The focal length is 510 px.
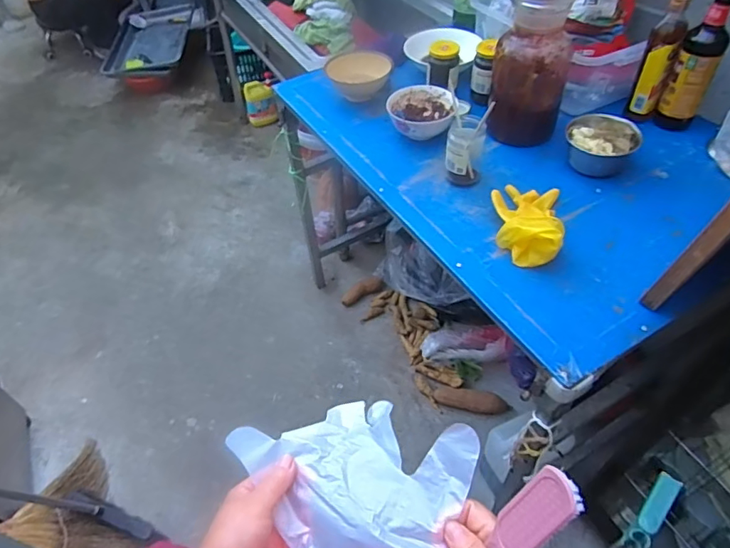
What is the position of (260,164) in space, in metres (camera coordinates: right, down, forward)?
(-0.466, -0.491, 2.235)

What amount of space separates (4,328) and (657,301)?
1.839m

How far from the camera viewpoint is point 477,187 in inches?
37.41

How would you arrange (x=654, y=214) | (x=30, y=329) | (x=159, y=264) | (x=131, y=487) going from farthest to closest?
(x=159, y=264) > (x=30, y=329) > (x=131, y=487) > (x=654, y=214)

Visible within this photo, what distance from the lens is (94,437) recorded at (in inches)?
56.20

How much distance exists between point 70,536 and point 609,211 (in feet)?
4.447

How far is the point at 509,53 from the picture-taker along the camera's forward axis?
92.3 centimetres

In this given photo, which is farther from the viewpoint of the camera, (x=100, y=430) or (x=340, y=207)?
(x=340, y=207)

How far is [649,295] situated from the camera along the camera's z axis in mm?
735

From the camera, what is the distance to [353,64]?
1147 mm

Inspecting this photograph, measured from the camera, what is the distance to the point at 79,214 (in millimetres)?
2054

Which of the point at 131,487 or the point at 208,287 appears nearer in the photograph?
the point at 131,487

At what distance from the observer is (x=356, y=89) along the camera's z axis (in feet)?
3.817

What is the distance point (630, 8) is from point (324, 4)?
0.925 metres

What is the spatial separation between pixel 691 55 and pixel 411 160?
54.0 centimetres

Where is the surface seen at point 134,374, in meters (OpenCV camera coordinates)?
(-0.719, 0.314, 1.568)

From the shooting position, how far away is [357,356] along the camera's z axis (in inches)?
63.23

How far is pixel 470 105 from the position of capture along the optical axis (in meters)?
1.115

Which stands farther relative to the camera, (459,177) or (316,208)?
(316,208)

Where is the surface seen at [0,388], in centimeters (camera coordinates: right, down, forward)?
(-105.8, 33.3, 144.8)

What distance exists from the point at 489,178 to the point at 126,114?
86.26 inches

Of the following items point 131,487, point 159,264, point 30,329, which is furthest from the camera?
point 159,264

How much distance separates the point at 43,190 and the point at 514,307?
7.092ft
